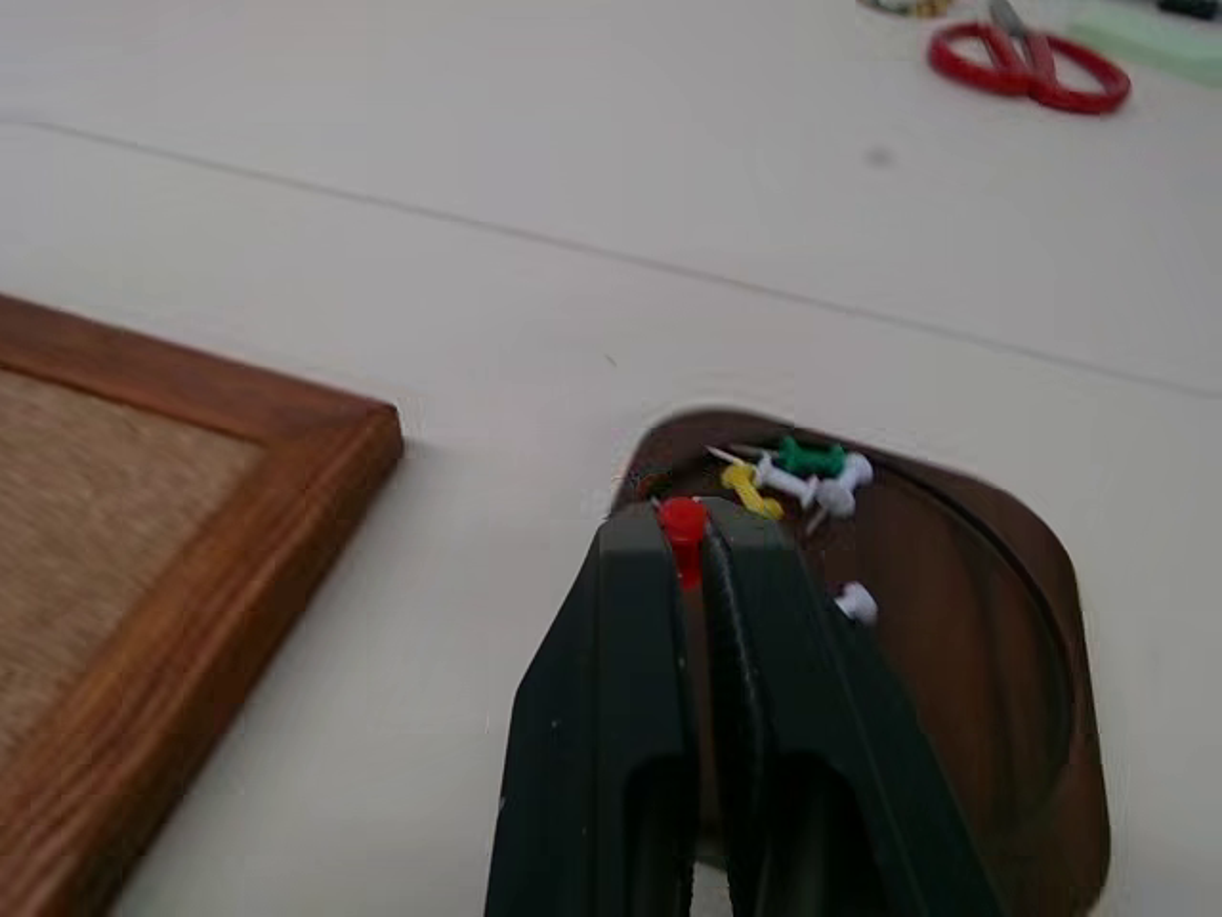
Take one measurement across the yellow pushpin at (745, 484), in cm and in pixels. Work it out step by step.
Real size ≈ 1.5 cm
Endpoints: (727, 466), (780, 518)
Size in the image = √((780 − 727)² + (518 − 466)²) = 74 px
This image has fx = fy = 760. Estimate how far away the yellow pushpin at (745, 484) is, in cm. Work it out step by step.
Depth = focal length × real size ÷ size in the image = 760 × 1.5 ÷ 74 = 15.4 cm
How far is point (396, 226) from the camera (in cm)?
22.0
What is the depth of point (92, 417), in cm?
14.7
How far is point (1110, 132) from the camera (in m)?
0.316
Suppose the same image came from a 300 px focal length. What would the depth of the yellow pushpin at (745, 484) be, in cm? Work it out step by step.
Depth = focal length × real size ÷ size in the image = 300 × 1.5 ÷ 74 = 6.1 cm
